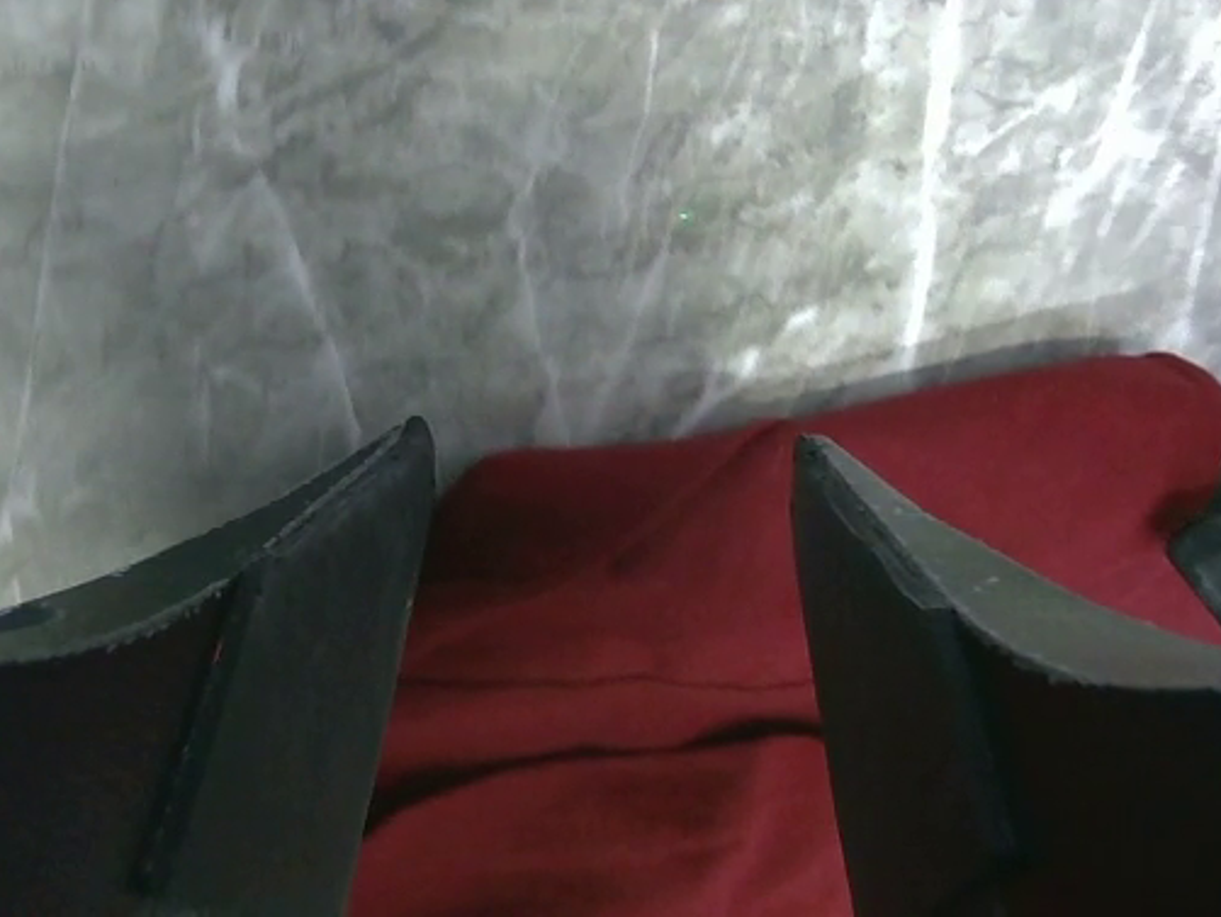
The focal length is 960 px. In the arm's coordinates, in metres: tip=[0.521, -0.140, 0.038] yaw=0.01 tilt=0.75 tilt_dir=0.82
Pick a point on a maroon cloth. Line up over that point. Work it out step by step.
Maroon cloth: pixel (604, 752)
Where the gripper would land: (548, 404)
Gap right in the image ≈ 0.010 m
Gap up in the image ≈ -0.084 m
Image right, in the arm's axes = (cos(yaw), sin(yaw)) = (cos(0.01), sin(0.01)) = (1.000, 0.010)
Image up, in the arm's axes = (-sin(yaw), cos(yaw)) = (-0.010, 1.000)
Move = gap right · image right + gap up · image up = 0.010 · (1.000, 0.010) + (-0.084) · (-0.010, 1.000) = (0.011, -0.084) m
New position = tip + move = (0.521, -0.140) + (0.011, -0.084) = (0.532, -0.224) m
Distance to move = √(0.011² + (-0.084)²) = 0.085 m
Lined up before moving (within 0.02 m)? 0.085 ≥ 0.02, so no
